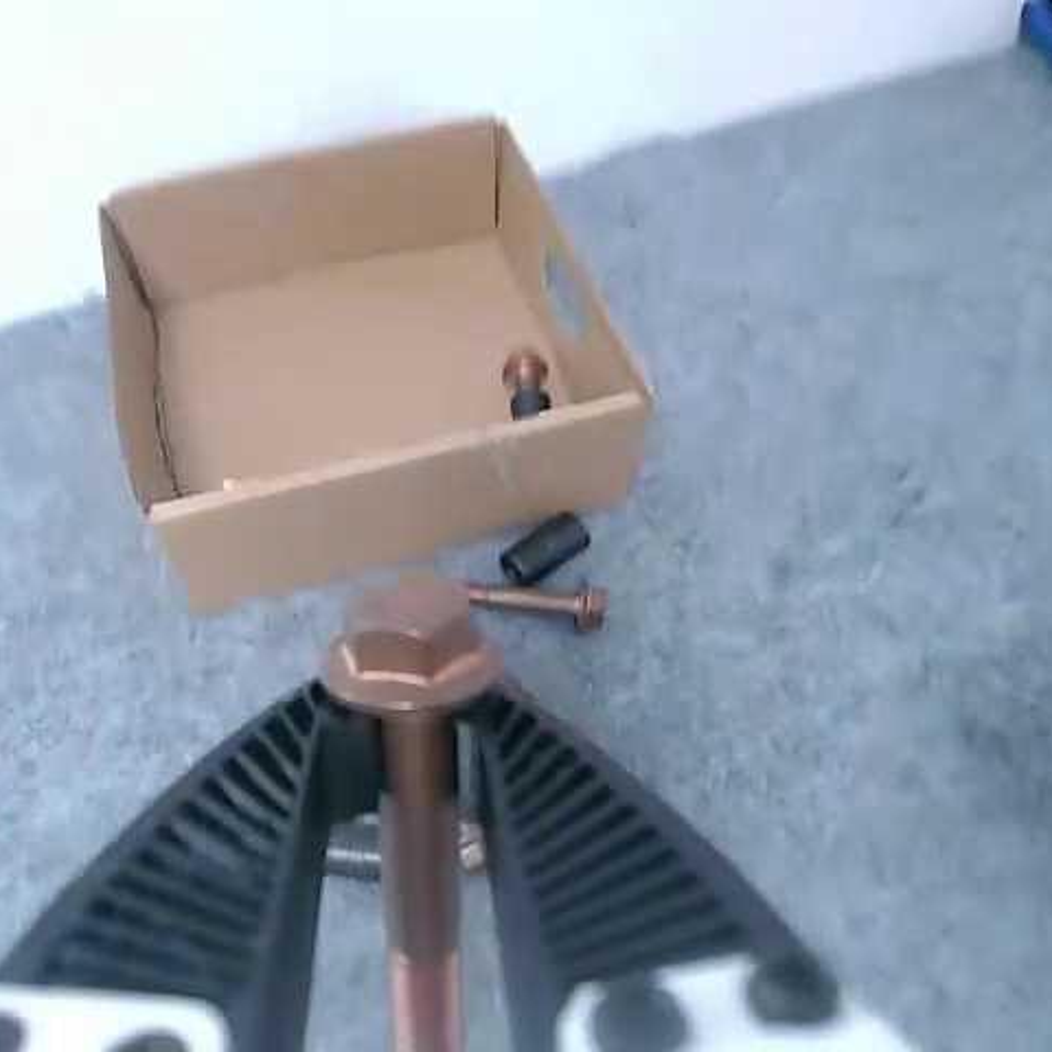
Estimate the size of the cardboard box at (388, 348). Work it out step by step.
True size ≈ 20.0 cm
Edge pixels: (116, 410), (600, 301)
Apparent size = sqrt((600 - 116)^2 + (410 - 301)^2) = 496 px
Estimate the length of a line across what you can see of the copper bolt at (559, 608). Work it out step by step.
True size ≈ 4.5 cm
Edge pixels: (491, 607), (605, 609)
Apparent size = sqrt((605 - 491)^2 + (609 - 607)^2) = 114 px
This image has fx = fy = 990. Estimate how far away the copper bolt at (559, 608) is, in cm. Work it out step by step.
Depth = focal length * true size / apparent size = 990 * 4.5 / 114 = 39.1 cm
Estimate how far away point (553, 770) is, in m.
0.106
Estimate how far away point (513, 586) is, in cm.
40.2
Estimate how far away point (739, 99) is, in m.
0.564
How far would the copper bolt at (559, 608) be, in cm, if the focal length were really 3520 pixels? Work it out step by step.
Depth = focal length * true size / apparent size = 3520 * 4.5 / 114 = 138.9 cm
